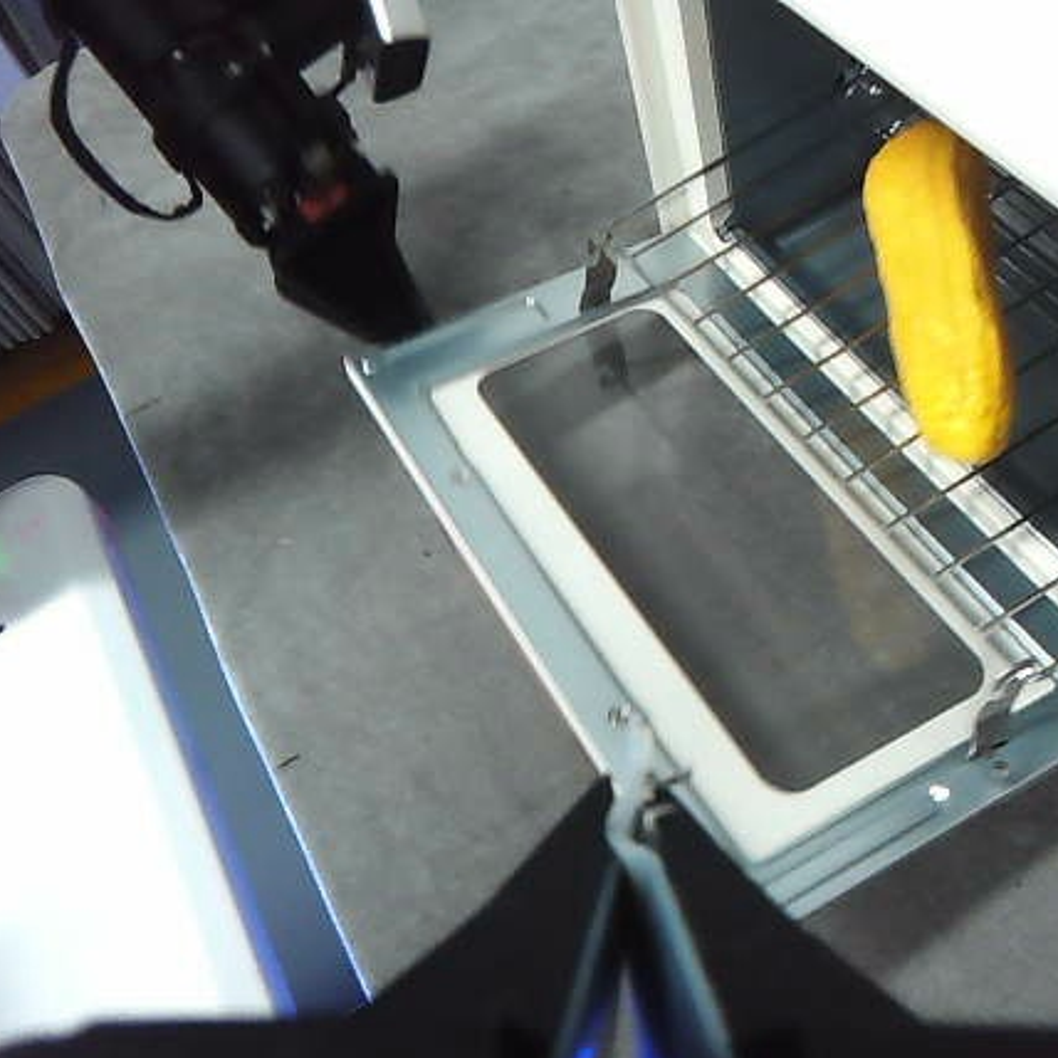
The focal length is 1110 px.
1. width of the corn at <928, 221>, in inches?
about 1.3 in
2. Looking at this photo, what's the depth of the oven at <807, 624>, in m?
about 0.439 m
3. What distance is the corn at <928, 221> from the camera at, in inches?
about 14.4 in
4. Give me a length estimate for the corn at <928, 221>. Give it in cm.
about 11.8 cm
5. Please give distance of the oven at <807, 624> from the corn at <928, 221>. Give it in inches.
about 6.1 in
